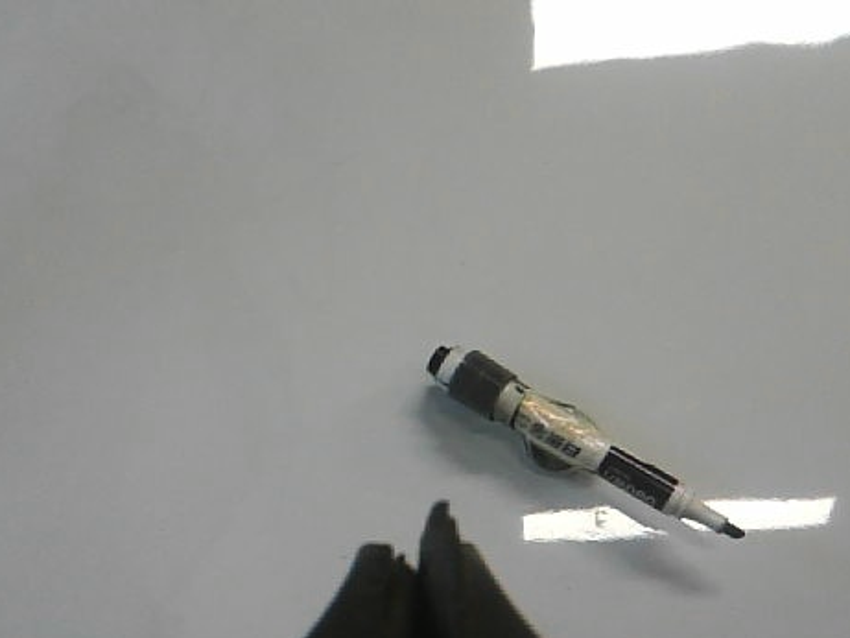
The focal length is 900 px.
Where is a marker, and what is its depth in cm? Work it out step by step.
Position in the image: (561, 437)
Edge pixels: (437, 350), (671, 515)
Size in pixels = sqrt((671 - 437)^2 + (515 - 350)^2) = 286 px
True size: about 11.2 cm
Depth = focal length * true size / size in pixels = 900 * 11.2 / 286 = 35.2 cm
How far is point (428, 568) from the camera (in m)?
0.123
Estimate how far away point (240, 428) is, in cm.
38.8
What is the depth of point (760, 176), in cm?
40.3
